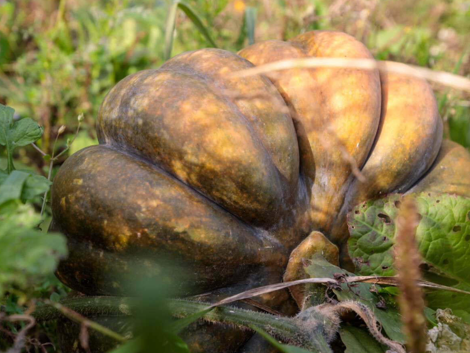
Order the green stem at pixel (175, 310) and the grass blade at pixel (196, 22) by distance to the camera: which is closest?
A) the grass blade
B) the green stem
B
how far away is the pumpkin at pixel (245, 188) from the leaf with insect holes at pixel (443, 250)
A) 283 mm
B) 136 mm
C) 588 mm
B
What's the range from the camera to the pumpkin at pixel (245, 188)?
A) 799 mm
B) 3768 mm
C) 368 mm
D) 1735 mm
C
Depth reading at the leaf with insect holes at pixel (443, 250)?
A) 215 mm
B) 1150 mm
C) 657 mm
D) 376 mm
D
